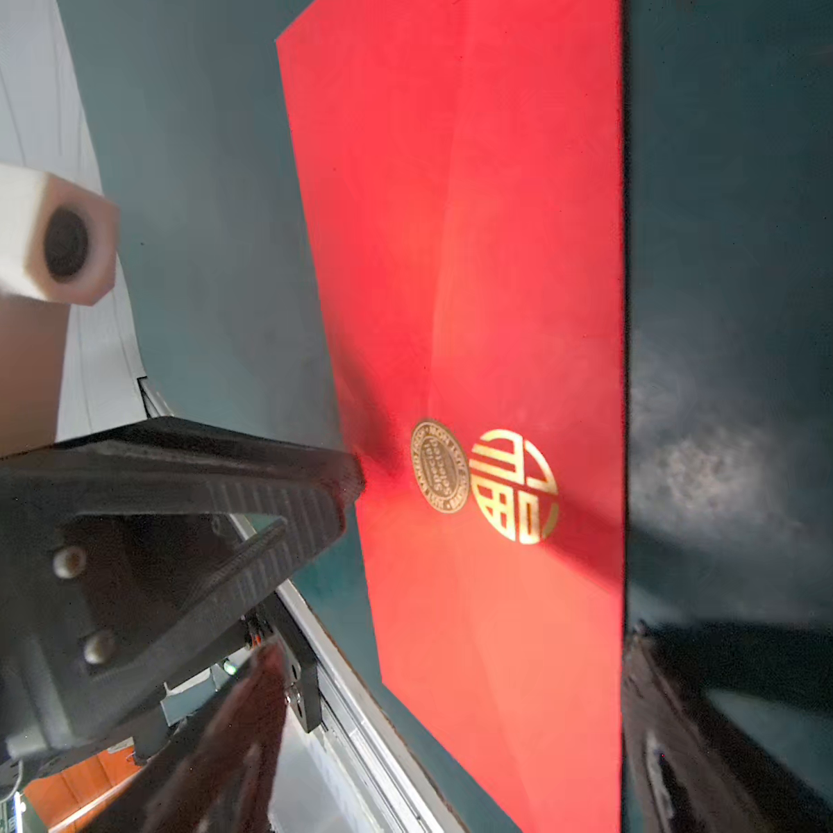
Prompt: Camera view: the gold emblem at x=513, y=484 left or right of the gripper?
Response: right

